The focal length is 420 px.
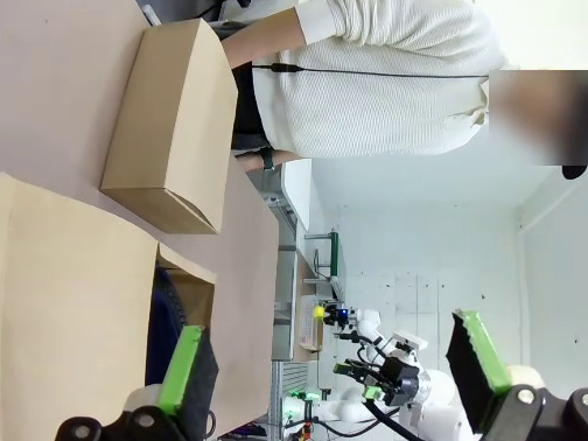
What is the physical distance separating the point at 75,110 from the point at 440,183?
4.074 metres

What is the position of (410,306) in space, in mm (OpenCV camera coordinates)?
(1153, 857, 4052)

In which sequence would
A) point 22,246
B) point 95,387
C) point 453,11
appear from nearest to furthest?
point 22,246, point 95,387, point 453,11

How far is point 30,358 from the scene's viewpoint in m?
0.243

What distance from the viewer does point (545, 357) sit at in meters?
3.371

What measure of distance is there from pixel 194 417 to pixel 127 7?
20.57 inches

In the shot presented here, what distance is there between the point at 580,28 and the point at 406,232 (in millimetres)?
2677

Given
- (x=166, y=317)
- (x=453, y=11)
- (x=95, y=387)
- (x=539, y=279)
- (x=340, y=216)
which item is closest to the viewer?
(x=95, y=387)

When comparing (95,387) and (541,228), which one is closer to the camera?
(95,387)

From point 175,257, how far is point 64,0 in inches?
12.22

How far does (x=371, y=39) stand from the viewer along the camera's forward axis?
74.8 cm

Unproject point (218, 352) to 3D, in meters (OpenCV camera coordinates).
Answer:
(-0.149, 0.260, 0.797)

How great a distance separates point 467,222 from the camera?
4327mm

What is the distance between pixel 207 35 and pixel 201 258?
0.382 m

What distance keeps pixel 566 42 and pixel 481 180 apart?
1.748 meters

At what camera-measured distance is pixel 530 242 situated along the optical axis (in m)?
4.045

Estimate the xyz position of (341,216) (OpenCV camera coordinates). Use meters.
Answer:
(0.504, -0.044, 4.504)

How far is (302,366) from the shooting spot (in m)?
2.460

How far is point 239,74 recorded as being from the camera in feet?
2.830

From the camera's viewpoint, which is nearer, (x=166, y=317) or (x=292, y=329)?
(x=166, y=317)

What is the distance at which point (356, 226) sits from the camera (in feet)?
14.567

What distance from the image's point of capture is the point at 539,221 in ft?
12.646

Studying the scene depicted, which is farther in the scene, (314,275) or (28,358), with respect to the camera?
(314,275)
